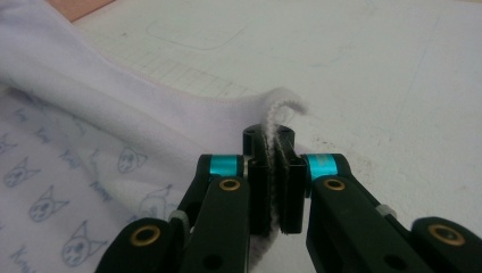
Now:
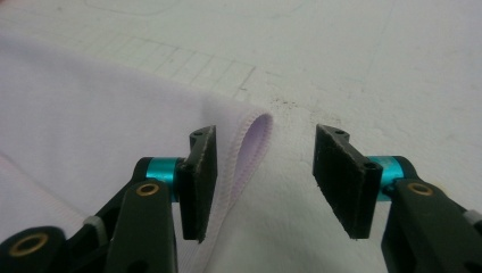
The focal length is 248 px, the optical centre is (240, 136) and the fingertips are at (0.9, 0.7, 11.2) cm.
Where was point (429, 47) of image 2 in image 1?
[448, 108]
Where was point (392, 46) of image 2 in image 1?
[417, 103]
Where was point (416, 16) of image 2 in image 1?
[439, 79]
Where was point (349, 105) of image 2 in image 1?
[378, 151]
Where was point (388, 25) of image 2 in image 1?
[414, 84]
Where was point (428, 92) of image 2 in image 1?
[446, 148]
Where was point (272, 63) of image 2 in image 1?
[313, 106]
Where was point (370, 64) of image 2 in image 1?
[397, 117]
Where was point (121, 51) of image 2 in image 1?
[181, 80]
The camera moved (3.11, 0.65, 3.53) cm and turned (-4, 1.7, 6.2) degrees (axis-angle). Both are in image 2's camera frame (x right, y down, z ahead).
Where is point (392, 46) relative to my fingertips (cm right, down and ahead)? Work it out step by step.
Match in image 1: (417, 103)
Lens distortion: small
Corrected for the turn = (417, 103) rotated by (4, -1.7, -6.2) degrees = (403, 68)
Parallax in y = 68 - 46 = 22 px
Pixels from centre = 68 - 136 = -68 px
Depth = (focal length × move down - pixels from centre × move ahead) / parallax = (248 × 0.65 - (-68) × 3.53) / 22 = (161.2 - (-240.04)) / 22 = 401.24 / 22 = 18.2 cm
Right of the camera ≈ 11.3 cm
Down from the camera ≈ -6.7 cm
From the fingertips = (right, down, depth) - fingertips = (11.3, -6.7, 18.2) - (0.9, 0.7, 11.2) = (10.4, -7.4, 7.0) cm
Between the fingers? no
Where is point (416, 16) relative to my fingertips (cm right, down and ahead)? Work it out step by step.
Match in image 1: (439, 79)
Lens distortion: small
Corrected for the turn = (439, 79) rotated by (4, -1.7, -6.2) degrees = (423, 41)
Parallax in y = 41 - 16 = 25 px
Pixels from centre = 41 - 136 = -95 px
Depth = (focal length × move down - pixels from centre × move ahead) / parallax = (248 × 0.65 - (-95) × 3.53) / 25 = (161.2 - (-335.35)) / 25 = 496.55 / 25 = 19.9 cm
Right of the camera ≈ 14.3 cm
Down from the camera ≈ -9.7 cm
From the fingertips = (right, down, depth) - fingertips = (14.3, -9.7, 19.9) - (0.9, 0.7, 11.2) = (13.4, -10.4, 8.7) cm
Between the fingers? no
